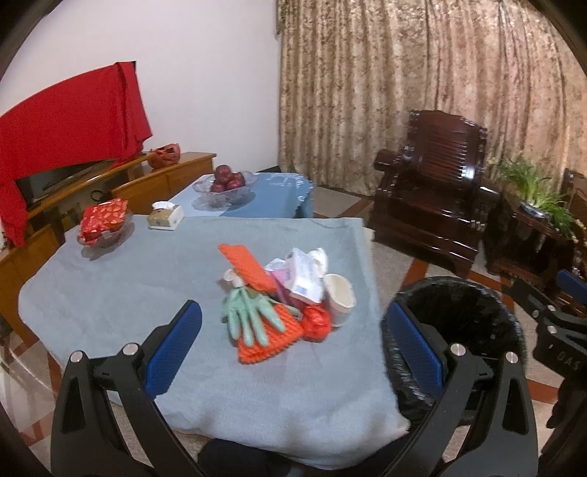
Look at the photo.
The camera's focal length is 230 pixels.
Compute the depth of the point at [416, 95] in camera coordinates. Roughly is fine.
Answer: roughly 1.48 m
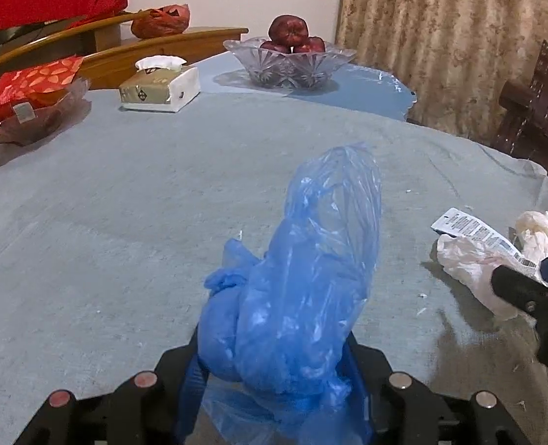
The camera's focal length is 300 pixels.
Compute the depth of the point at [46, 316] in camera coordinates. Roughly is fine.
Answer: roughly 0.16 m
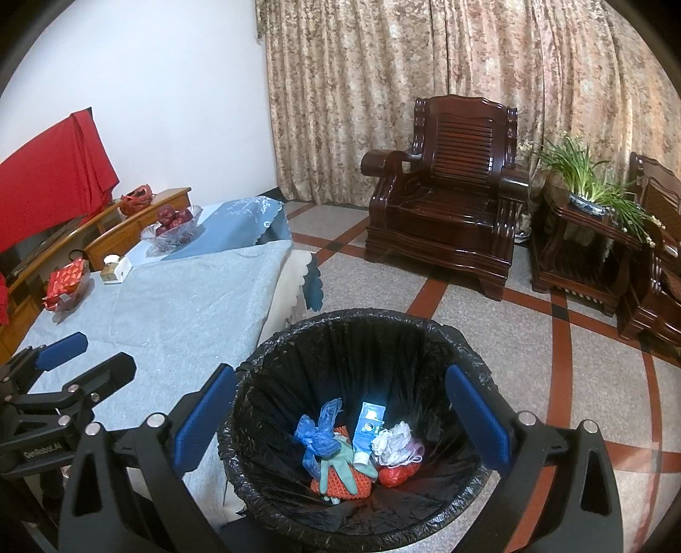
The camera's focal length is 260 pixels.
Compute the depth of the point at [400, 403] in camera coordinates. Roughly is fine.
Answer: roughly 0.45 m
